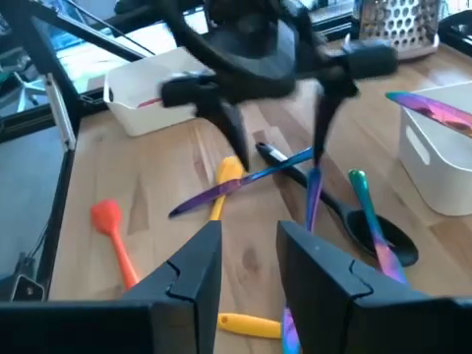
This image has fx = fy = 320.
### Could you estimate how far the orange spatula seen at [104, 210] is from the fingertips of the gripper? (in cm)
Close to 39.6 cm.

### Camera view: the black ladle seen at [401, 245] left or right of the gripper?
I'm going with right.

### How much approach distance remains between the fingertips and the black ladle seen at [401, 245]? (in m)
The black ladle seen at [401, 245] is 0.183 m ahead.

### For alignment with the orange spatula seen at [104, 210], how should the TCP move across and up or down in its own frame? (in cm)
In gripper coordinates, pointing the fingers straight at the orange spatula seen at [104, 210] calls for a shift of 18.3 cm left and 15.2 cm down.

